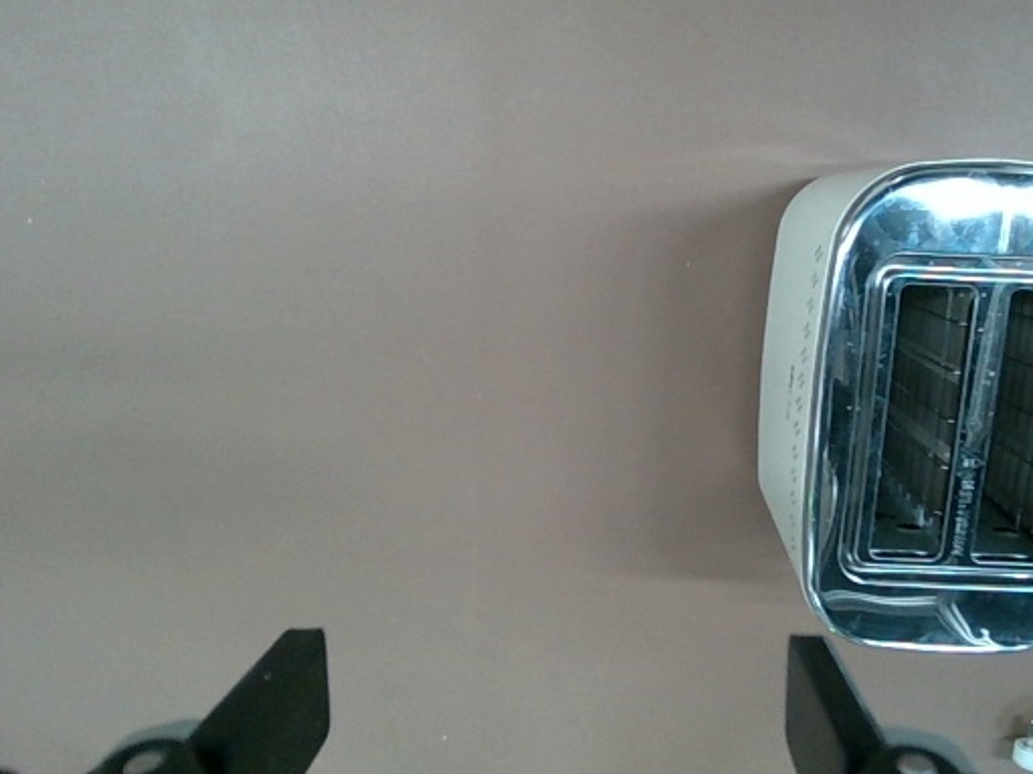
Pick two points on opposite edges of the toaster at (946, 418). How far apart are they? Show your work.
True size ~ 24.2 cm
Endpoints: (926, 647), (970, 162)
Size in pixels = sqrt((970 - 926)**2 + (647 - 162)**2) = 487 px
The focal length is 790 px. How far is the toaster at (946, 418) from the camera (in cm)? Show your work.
Depth = focal length * true size / size in pixels = 790 * 24.2 / 487 = 39.3 cm
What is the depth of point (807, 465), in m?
0.391
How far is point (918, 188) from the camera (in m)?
0.355
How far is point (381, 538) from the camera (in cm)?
59.2
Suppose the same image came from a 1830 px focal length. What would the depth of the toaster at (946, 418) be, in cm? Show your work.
Depth = focal length * true size / size in pixels = 1830 * 24.2 / 487 = 90.9 cm
